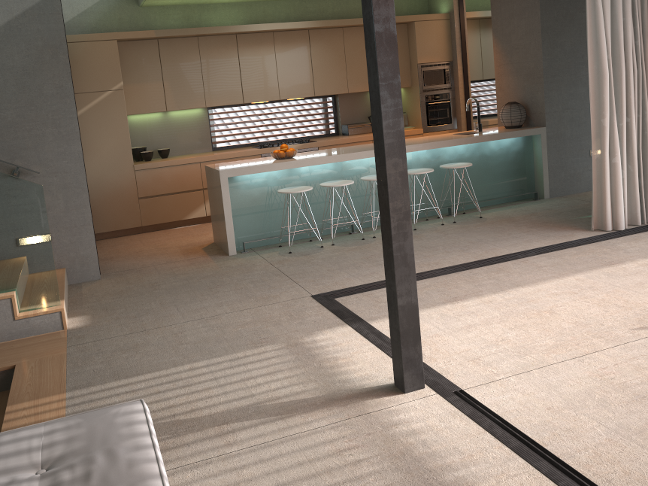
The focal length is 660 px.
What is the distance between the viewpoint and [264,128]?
9743mm

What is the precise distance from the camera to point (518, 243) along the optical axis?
6.35m

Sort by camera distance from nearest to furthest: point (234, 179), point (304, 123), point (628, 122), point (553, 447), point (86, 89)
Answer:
point (553, 447) < point (628, 122) < point (234, 179) < point (86, 89) < point (304, 123)

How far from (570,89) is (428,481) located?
662 cm

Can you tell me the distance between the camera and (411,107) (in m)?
10.0

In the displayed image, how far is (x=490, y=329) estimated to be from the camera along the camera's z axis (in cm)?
439

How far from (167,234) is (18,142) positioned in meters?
2.64

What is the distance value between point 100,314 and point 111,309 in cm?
13

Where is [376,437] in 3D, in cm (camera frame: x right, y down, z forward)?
(24, 90, 320)

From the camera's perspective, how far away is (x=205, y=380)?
4.02 metres

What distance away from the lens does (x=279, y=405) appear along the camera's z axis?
11.8ft

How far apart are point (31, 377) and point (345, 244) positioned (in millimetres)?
3491

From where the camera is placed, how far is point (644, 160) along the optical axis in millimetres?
6496

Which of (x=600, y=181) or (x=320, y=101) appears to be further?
(x=320, y=101)

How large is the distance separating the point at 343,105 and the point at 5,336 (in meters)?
6.24

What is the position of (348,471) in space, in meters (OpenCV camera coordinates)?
(0.11, 0.97, 2.96)

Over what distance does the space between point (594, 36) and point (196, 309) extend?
440 centimetres

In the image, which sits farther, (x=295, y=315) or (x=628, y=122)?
(x=628, y=122)

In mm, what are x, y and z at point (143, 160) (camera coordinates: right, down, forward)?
(-2447, -1115, 8940)

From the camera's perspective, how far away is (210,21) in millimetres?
9038

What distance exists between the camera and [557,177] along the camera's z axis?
8.32 meters

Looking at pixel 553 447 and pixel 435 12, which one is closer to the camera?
pixel 553 447

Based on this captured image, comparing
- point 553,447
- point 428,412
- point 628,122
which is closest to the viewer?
point 553,447
